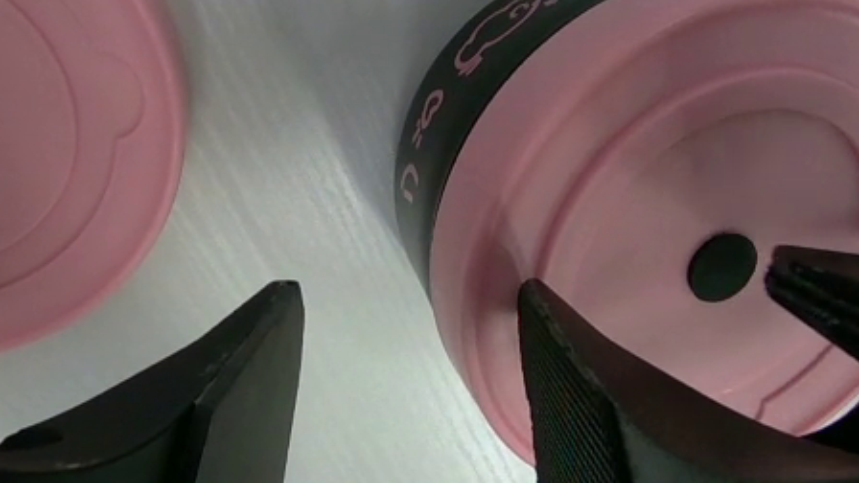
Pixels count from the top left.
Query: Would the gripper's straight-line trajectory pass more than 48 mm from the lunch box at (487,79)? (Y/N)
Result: N.
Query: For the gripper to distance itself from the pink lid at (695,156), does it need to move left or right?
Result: Left.
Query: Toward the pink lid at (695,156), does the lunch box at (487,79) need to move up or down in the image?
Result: Down.
